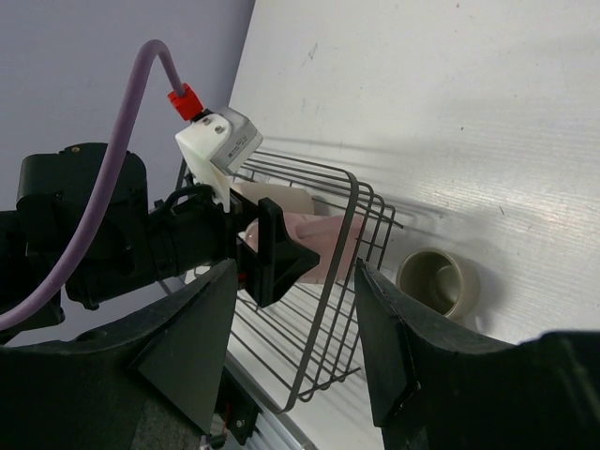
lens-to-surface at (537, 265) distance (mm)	309
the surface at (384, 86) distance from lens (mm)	466
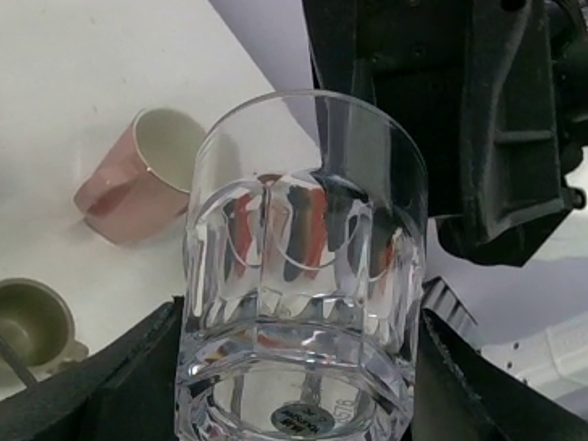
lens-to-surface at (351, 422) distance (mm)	120
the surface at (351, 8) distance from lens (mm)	195
